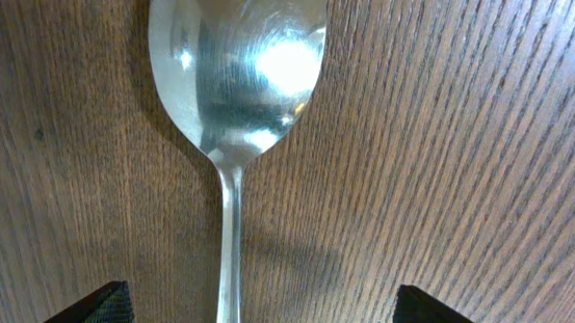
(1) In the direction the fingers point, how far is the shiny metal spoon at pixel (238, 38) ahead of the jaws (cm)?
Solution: 1.5 centimetres.
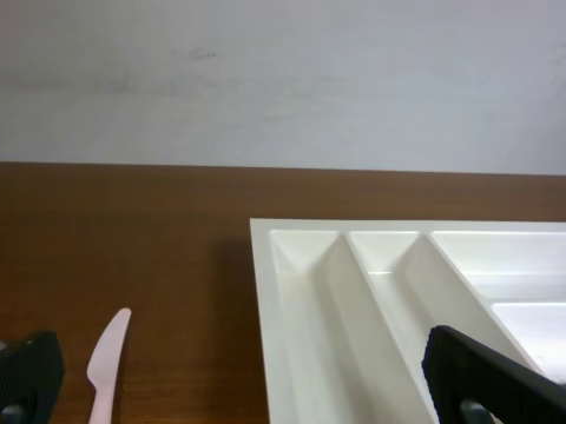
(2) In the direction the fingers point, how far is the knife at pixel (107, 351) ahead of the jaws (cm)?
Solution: 14.3 centimetres.
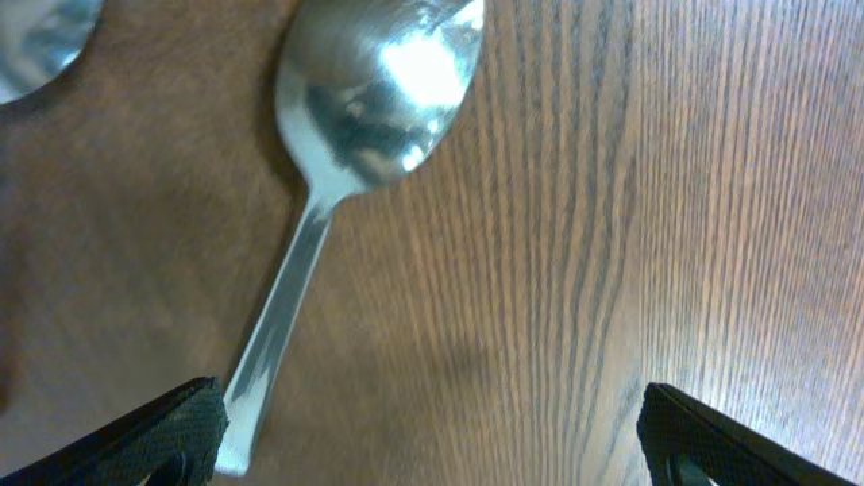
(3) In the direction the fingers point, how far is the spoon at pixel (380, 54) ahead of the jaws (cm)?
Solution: 4.0 centimetres.
